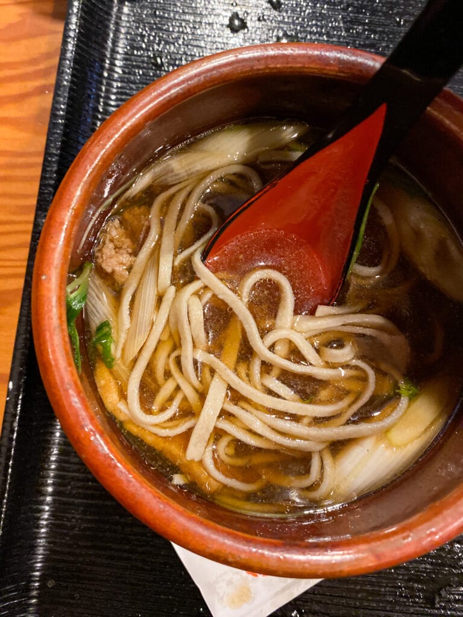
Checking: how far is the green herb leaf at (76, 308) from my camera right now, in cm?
21.1 centimeters.
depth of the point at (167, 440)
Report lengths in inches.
8.7 inches.
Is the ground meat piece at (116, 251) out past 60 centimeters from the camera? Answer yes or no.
No.
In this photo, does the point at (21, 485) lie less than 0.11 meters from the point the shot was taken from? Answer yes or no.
No.
